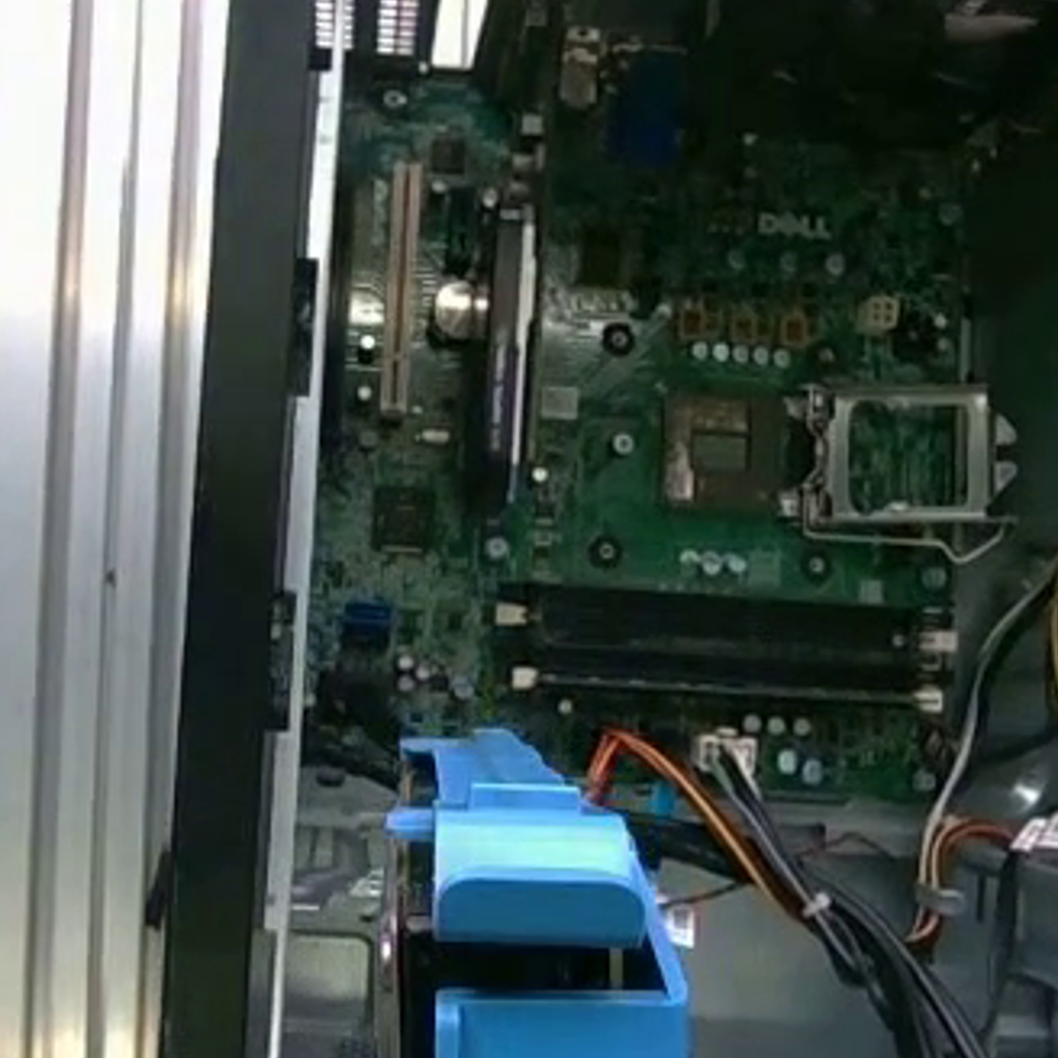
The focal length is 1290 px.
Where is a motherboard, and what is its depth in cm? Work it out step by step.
Position in the image: (604, 317)
Edges: (625, 728), (664, 126)
Size in the image = sqrt((664 - 625)**2 + (728 - 126)**2) = 603 px
Real size ~ 21.0 cm
Depth = focal length * real size / size in the image = 1290 * 21.0 / 603 = 44.9 cm
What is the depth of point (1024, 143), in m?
0.434
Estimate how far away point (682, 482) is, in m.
0.447
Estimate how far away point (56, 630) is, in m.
0.456
